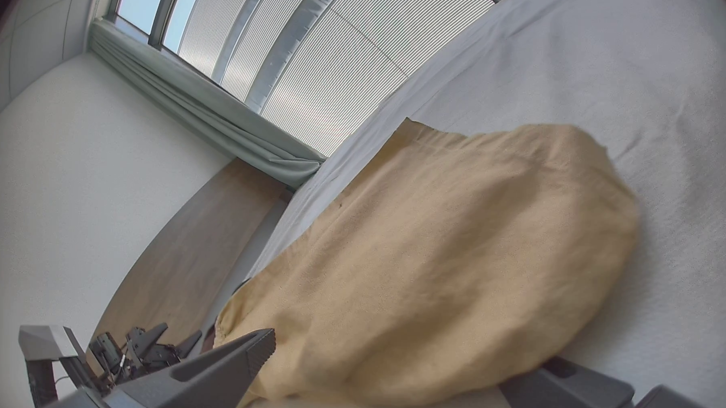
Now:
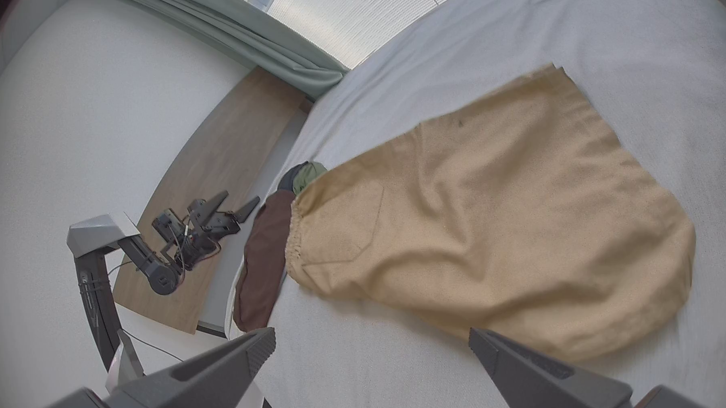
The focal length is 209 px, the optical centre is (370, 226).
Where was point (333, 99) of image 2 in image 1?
[306, 191]
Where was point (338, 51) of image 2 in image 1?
[314, 139]
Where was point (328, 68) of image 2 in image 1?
[305, 158]
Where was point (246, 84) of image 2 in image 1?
[224, 175]
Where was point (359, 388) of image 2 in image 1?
out of view
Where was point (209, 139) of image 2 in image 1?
[180, 234]
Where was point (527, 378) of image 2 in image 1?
on the gripper
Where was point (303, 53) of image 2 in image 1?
[279, 143]
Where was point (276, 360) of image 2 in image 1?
out of view
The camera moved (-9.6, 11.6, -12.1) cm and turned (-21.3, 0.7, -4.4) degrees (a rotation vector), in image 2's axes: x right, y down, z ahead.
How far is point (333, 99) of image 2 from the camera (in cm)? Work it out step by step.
In image 1: (306, 191)
Lens distortion: too large to triangulate
Depth ~ 89.6 cm
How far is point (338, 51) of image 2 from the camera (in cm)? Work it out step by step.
In image 1: (314, 139)
Lens distortion: too large to triangulate
Depth ~ 100.8 cm
